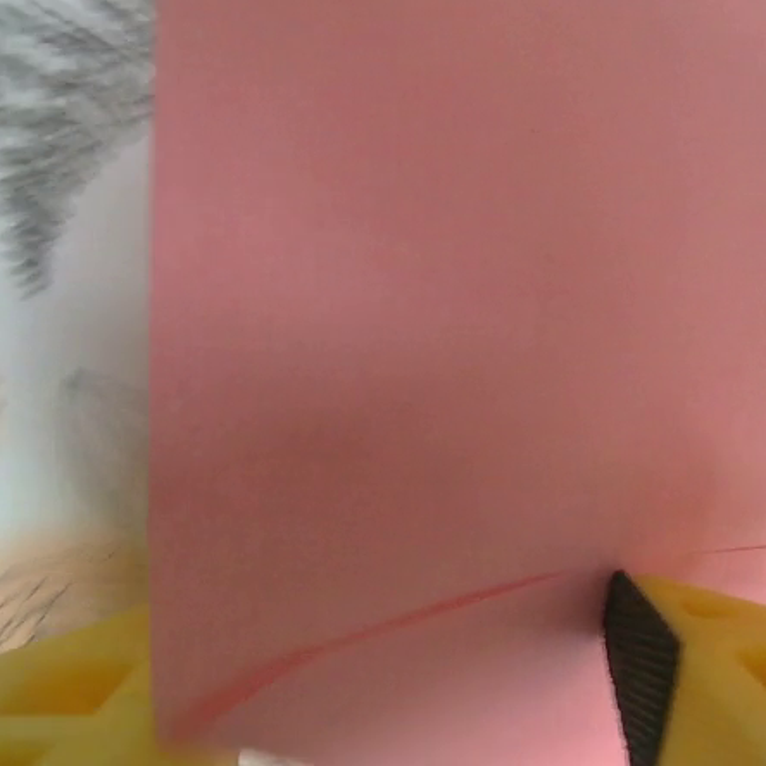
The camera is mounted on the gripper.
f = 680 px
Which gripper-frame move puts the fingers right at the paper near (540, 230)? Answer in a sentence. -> Shift 0.013 m to the right, 0.049 m up and 0.017 m forward.
